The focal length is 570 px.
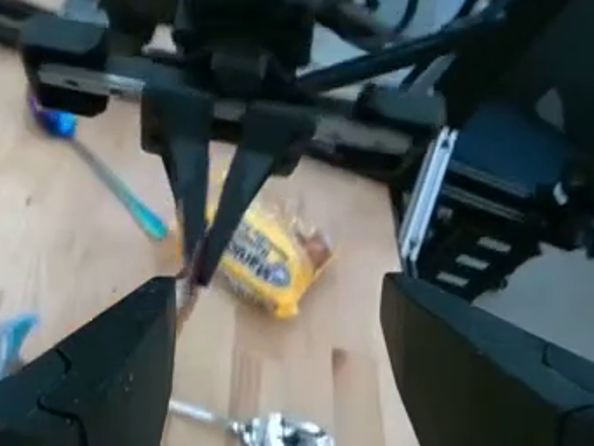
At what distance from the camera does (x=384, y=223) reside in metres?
0.670

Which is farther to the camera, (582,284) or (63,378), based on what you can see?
(582,284)

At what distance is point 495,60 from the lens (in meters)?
0.584

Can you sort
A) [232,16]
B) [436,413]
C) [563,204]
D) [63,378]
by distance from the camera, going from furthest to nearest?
[563,204], [232,16], [436,413], [63,378]

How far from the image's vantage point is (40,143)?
50.8 centimetres

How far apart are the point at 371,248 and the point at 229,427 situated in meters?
0.275

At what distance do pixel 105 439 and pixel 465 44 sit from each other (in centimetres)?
57.9

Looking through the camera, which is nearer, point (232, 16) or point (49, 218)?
point (232, 16)

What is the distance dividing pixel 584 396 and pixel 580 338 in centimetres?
237.7

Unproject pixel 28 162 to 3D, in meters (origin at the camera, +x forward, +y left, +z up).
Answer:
(0.488, 0.246, 0.055)

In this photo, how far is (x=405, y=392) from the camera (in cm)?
10.1

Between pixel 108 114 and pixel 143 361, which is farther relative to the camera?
pixel 108 114

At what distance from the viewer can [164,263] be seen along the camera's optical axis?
0.491 m

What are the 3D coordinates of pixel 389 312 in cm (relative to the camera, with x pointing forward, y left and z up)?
(10.7, -1.6, -1.6)

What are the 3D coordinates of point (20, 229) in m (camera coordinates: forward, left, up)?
(0.443, 0.230, -0.005)

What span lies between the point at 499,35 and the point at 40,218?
462 mm

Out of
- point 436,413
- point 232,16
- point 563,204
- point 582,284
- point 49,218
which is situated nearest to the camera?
point 436,413

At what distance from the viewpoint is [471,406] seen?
8.0 cm

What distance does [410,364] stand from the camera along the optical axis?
97 mm

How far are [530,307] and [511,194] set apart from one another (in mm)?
1525

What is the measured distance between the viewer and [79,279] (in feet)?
1.449

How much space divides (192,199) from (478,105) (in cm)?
47.7

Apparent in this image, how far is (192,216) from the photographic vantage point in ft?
0.739
